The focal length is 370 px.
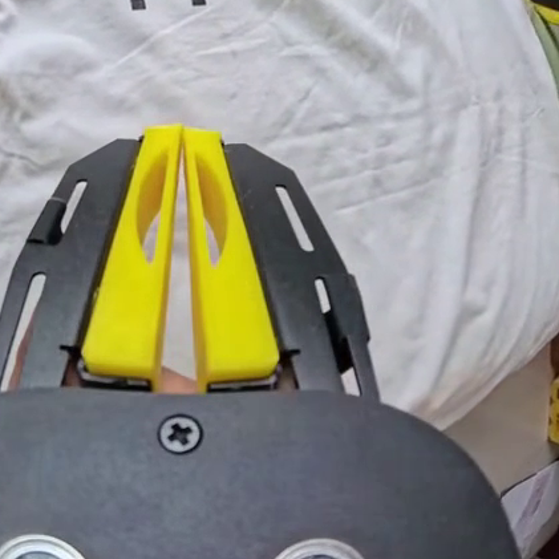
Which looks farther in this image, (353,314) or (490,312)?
(490,312)

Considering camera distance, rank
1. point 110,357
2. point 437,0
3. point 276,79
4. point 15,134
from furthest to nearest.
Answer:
point 437,0
point 276,79
point 15,134
point 110,357

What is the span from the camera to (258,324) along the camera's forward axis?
0.077 metres

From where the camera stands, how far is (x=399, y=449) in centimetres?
6.2

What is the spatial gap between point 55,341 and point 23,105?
223mm

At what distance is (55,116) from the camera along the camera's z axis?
203 mm

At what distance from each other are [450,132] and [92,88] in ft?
1.013

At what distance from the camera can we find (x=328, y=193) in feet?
0.922

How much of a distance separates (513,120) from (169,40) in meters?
0.355

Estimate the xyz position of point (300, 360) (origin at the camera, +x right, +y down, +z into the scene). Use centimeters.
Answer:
(0.4, 1.6, 7.4)

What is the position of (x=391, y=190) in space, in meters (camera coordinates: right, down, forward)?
(0.093, -0.067, 0.299)

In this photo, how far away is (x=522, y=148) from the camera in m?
0.347

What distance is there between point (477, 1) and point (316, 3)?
0.704ft

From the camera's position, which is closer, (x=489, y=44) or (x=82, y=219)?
(x=82, y=219)

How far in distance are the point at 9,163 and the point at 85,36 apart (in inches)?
4.34

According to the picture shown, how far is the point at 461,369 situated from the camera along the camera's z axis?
13.91 inches

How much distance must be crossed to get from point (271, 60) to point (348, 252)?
0.160m

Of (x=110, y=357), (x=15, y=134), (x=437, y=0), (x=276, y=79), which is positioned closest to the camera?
(x=110, y=357)

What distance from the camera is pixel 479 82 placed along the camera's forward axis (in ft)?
1.045

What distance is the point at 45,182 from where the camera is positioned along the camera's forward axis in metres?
0.209

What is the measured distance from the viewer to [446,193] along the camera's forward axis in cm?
31.7

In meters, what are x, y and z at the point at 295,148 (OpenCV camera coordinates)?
(0.014, -0.096, 0.267)

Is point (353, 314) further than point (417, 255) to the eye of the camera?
No
